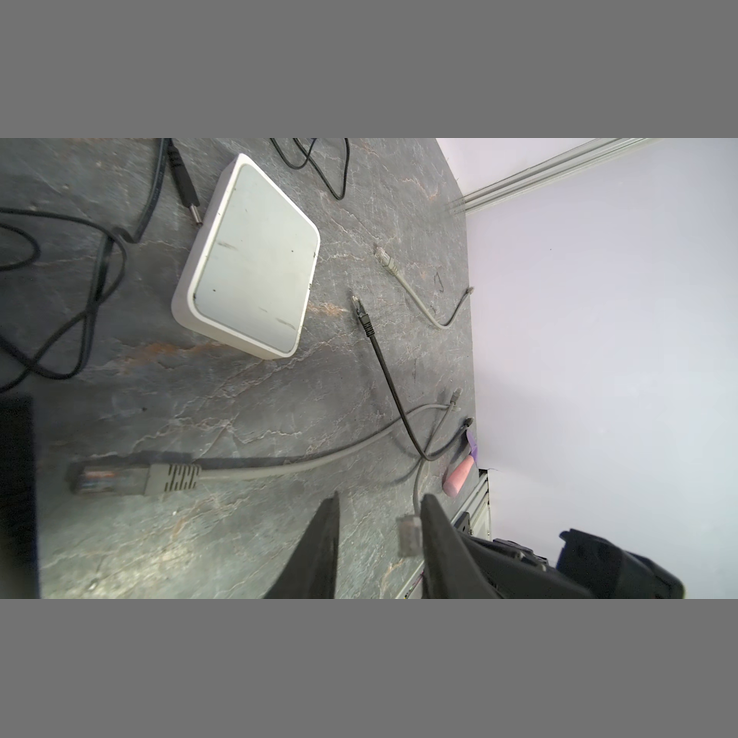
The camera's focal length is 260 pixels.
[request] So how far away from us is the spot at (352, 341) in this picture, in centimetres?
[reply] about 26.8 centimetres
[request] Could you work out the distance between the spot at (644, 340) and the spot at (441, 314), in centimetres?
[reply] about 46.3 centimetres
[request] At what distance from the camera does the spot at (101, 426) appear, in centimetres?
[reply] about 11.7 centimetres
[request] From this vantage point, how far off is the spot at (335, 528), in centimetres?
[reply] about 8.3 centimetres
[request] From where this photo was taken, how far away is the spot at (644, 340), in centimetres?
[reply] about 56.0 centimetres
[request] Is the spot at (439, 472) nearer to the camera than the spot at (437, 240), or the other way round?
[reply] the spot at (439, 472)
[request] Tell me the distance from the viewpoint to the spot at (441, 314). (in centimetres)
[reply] about 49.0 centimetres
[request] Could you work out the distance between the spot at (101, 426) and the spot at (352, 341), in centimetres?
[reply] about 18.8 centimetres
